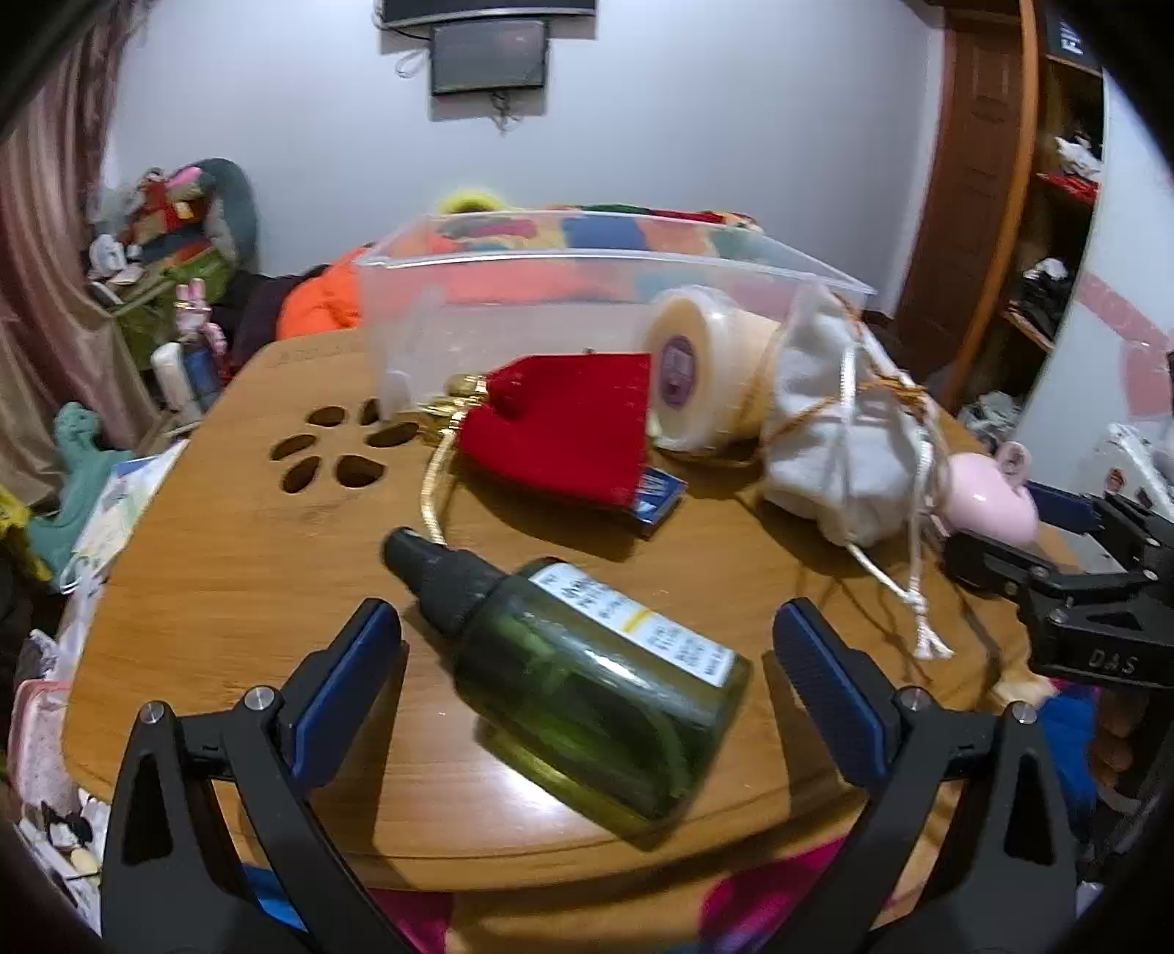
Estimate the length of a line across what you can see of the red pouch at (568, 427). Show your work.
True size ≈ 6.5 cm
Opposite edges: (462, 422), (645, 431)
Size in the image = sqrt((645 - 462)^2 + (431 - 422)^2) = 183 px
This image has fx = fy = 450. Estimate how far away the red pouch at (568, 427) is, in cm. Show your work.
Distance from the camera = focal length * true size / size in the image = 450 * 6.5 / 183 = 16.0 cm
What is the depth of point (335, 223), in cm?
131.3
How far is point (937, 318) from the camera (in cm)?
162.4
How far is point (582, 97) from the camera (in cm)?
119.1
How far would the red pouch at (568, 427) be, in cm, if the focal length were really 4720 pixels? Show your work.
Distance from the camera = focal length * true size / size in the image = 4720 * 6.5 / 183 = 167.7 cm
